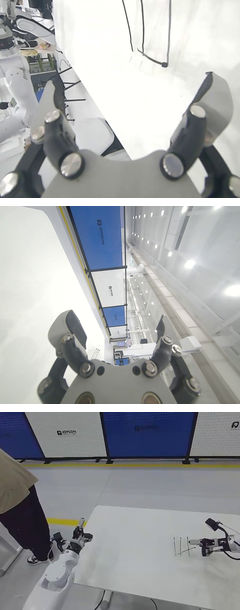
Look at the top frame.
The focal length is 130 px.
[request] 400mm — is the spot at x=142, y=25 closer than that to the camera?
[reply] Yes.
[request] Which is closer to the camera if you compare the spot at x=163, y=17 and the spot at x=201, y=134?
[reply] The spot at x=201, y=134.
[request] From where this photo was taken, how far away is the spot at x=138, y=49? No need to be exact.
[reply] 197mm.
